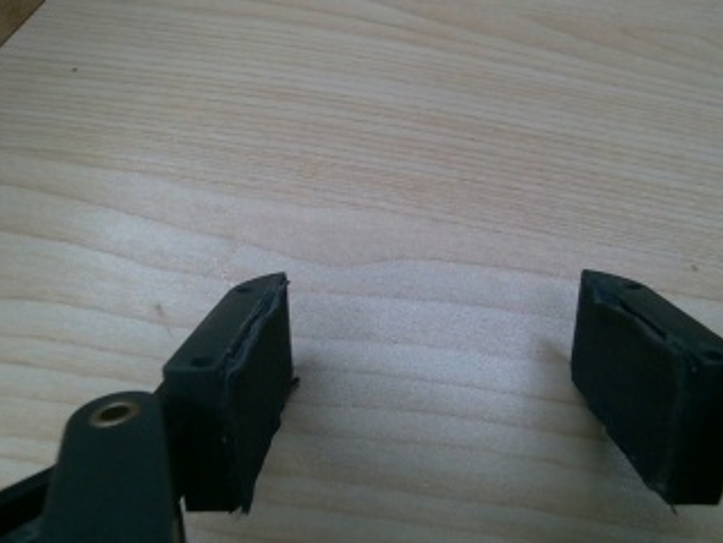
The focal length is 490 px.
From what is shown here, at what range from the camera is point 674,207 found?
4.95 inches

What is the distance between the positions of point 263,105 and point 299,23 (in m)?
0.042

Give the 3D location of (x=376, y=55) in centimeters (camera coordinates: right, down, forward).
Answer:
(0.5, -7.1, 16.2)

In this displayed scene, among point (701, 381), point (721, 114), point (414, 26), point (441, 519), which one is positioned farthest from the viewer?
point (414, 26)

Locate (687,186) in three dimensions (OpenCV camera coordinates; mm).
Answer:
(90, -23, 129)

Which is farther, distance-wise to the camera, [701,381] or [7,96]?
[7,96]

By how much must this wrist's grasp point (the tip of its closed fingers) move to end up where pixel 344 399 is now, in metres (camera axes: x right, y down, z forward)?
(-0.019, 0.020, -0.007)

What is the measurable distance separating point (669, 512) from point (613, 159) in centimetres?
9.1

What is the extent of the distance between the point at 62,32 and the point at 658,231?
0.659ft

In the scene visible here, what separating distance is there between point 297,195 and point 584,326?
0.080 m

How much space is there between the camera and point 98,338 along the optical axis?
4.51 inches

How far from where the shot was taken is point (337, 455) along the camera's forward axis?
0.098 meters

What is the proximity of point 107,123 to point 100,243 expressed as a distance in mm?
44

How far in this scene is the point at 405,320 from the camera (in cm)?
11.3

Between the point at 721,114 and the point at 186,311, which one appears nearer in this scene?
the point at 186,311

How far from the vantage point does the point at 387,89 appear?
153 mm

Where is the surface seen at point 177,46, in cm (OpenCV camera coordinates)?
(-6.2, -7.6, 16.9)

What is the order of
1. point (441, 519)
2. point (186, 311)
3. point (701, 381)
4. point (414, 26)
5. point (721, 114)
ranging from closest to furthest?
1. point (701, 381)
2. point (441, 519)
3. point (186, 311)
4. point (721, 114)
5. point (414, 26)

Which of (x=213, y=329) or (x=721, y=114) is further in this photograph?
(x=721, y=114)

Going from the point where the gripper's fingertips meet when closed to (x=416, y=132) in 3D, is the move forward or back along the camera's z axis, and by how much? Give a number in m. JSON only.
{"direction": "forward", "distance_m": 0.032}

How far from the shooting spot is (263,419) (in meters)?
0.076

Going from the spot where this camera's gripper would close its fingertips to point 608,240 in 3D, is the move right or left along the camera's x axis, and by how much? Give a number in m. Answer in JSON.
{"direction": "right", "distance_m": 0.047}

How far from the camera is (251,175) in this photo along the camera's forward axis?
13.7 cm

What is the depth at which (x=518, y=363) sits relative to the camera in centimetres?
10.6

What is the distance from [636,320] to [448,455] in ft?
0.152

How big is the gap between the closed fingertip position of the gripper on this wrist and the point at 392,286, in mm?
11

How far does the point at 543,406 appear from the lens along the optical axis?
0.101 meters
